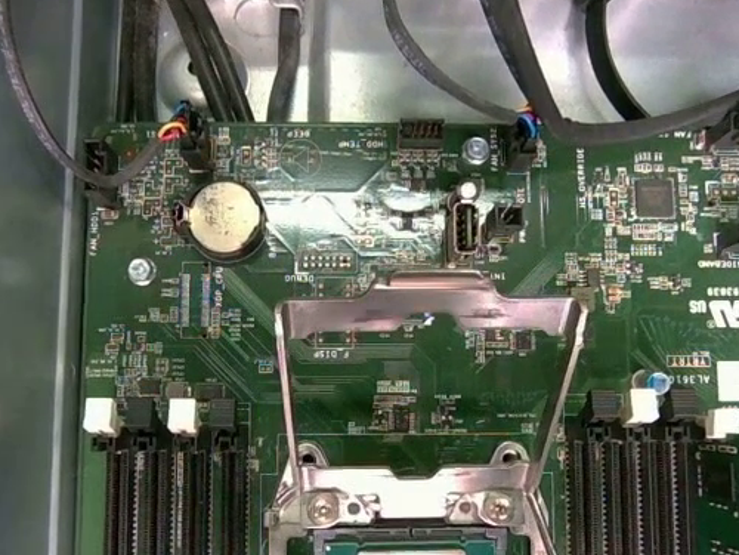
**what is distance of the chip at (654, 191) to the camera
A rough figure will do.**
17 cm, roughly.

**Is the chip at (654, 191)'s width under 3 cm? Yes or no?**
Yes

